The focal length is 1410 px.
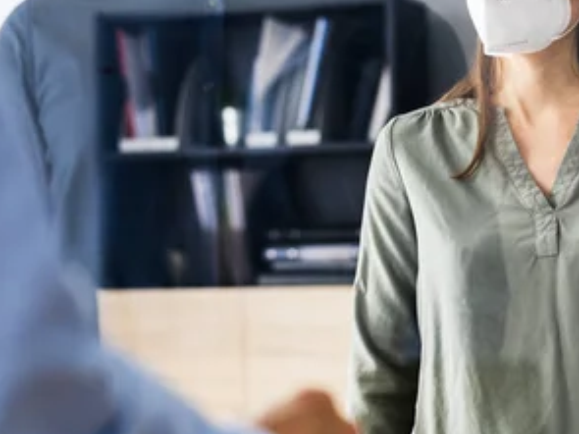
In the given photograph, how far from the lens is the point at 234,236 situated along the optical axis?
1.85 m

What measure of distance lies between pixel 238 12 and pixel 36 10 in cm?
29

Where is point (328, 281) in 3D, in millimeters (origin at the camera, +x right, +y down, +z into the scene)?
(48, 79, 1734)

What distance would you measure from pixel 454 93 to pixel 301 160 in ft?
0.75

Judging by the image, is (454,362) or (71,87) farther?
(71,87)

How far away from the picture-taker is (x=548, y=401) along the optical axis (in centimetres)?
155

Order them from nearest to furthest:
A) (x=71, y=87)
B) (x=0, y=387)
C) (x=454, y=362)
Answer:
1. (x=0, y=387)
2. (x=454, y=362)
3. (x=71, y=87)

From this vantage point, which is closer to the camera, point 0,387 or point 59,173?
point 0,387

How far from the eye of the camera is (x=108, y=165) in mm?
1916

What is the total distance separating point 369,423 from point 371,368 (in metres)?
0.07

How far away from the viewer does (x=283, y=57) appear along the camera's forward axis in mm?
1812

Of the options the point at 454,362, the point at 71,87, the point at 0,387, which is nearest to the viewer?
the point at 0,387

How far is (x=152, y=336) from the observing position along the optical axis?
1.83 meters

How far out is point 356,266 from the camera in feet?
5.62

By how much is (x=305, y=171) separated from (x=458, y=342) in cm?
31

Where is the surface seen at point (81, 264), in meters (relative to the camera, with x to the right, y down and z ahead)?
(-0.28, 0.06, 1.88)

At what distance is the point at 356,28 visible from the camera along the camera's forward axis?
69.9 inches

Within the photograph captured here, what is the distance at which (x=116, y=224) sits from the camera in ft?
6.30

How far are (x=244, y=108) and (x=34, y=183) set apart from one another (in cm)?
121

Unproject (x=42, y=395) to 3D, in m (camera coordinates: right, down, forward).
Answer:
(-0.10, 0.08, 0.60)

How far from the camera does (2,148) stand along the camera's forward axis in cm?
60

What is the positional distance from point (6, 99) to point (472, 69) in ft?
3.58
